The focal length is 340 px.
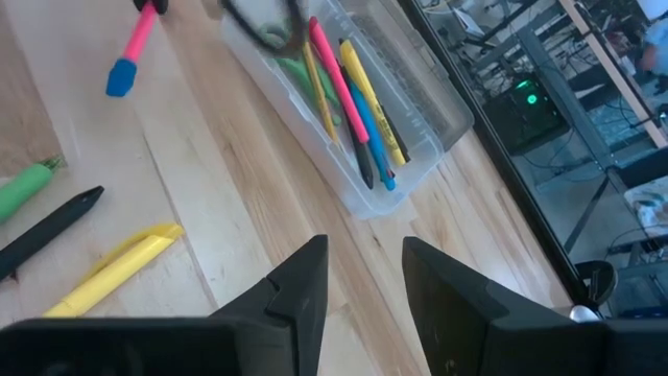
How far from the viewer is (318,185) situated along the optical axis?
0.284m

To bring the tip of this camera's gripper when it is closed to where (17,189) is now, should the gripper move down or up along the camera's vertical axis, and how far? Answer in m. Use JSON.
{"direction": "up", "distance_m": 0.019}

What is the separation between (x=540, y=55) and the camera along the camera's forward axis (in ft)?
8.480

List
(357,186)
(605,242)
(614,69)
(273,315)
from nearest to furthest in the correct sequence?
(273,315), (357,186), (614,69), (605,242)

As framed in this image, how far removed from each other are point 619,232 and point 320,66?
4455mm

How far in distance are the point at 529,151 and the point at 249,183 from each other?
3185 mm

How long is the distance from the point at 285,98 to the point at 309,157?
5.4 cm

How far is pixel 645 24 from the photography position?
7.726 feet

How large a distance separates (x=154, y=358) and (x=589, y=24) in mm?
3219

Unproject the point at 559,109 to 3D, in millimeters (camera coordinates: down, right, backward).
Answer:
(-590, 1612, -2413)

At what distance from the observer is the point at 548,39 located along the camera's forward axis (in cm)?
271.7

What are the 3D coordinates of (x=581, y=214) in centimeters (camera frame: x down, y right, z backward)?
(22.0, 233.8, -318.6)

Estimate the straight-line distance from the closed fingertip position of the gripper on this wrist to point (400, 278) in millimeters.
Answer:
201

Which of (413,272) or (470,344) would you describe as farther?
(413,272)

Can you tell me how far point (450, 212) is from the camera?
38.5cm

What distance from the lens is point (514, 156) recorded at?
8.962ft

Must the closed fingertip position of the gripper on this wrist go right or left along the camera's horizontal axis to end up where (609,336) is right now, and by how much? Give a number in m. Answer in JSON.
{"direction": "right", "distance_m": 0.018}

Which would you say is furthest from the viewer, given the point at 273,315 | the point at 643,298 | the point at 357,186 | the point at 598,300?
the point at 643,298

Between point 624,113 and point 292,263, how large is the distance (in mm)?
3309

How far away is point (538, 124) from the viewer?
2.501 metres

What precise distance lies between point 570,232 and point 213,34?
3345mm

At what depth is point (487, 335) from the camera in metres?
0.058

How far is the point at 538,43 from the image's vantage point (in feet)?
8.611

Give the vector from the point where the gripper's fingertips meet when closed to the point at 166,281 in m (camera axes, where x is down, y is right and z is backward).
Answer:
(0.032, -0.105, -0.079)

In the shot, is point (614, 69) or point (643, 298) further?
point (643, 298)

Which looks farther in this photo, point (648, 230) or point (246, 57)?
point (648, 230)

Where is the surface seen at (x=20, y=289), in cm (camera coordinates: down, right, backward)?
(4.4, -14.2, -15.2)
